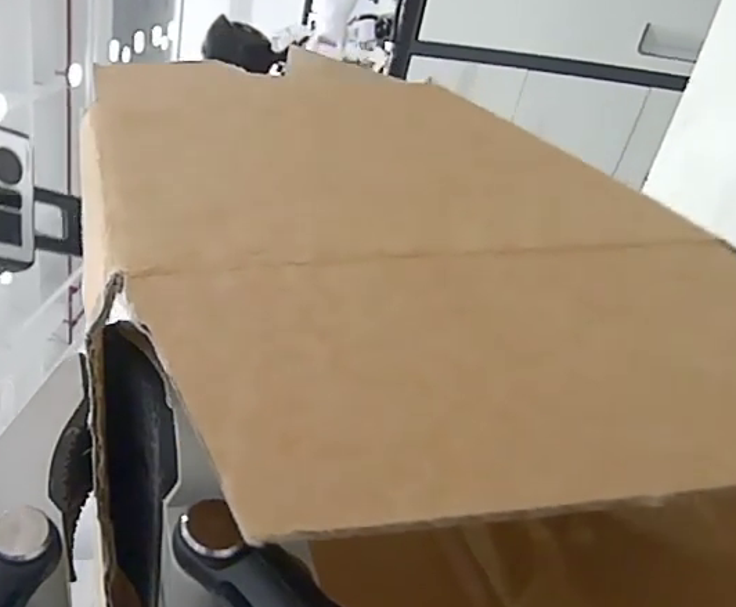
Find the distance between the spot at (645, 137) and the camera. In inches, please. Write numbers in words. -> Thirty-six inches.
Now find how far the spot at (732, 166) is from the spot at (429, 14). In inches, please. Write numbers in words. -> Eighteen inches.
Distance of the spot at (487, 35) from the lens? In inches, please. Write numbers in words. -> Thirty-four inches.
I want to know how far the spot at (429, 14) is from the camera. In inches, please. Write numbers in words. -> Thirty-four inches.
whether the spot at (732, 166) is farther from the viewer than the spot at (15, 21)
Answer yes or no. -> No.
What is the distance between the camera and the spot at (639, 49)? In inches, please. Write numbers in words. -> Thirty-five inches.
Can you estimate how far the spot at (15, 21) is from the spot at (487, 35)? In inches, please. Write numbers in words. -> Two hundred sixty-six inches.
